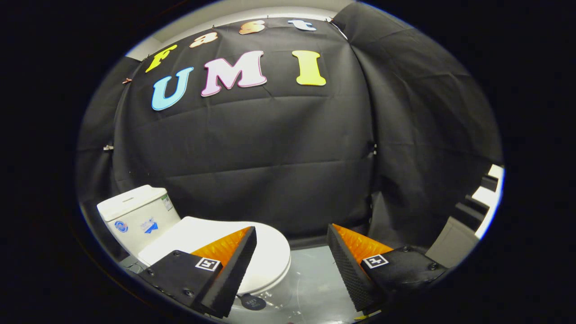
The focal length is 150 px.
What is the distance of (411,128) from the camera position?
1.637ft

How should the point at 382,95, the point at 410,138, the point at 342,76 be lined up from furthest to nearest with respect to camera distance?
1. the point at 342,76
2. the point at 382,95
3. the point at 410,138

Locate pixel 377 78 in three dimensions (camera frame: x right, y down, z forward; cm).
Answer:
(49.2, -58.8, 58.2)

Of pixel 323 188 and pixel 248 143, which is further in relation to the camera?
pixel 323 188

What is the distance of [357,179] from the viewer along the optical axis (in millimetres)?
803

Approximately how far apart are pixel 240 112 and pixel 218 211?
608mm

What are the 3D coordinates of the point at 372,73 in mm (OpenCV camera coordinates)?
(479, -645, 599)

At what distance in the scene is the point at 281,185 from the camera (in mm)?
731

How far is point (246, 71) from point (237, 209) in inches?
33.89

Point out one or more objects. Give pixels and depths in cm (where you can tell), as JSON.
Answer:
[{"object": "toilet lid", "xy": [270, 256]}, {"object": "toilet tank", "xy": [137, 216]}, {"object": "small dark round tag", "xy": [253, 301]}, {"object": "grey floor", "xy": [315, 283]}, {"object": "black cloth wall", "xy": [270, 157], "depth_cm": 70.2}]

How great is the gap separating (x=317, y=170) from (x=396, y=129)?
0.493 meters

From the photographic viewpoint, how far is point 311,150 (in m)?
0.726

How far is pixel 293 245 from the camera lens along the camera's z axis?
0.768m

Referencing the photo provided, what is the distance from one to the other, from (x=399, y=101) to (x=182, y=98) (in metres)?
1.168

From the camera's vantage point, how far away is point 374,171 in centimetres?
81.5

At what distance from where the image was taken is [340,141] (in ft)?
2.435

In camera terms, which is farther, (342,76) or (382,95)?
(342,76)

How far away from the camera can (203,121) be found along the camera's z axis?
0.624 metres
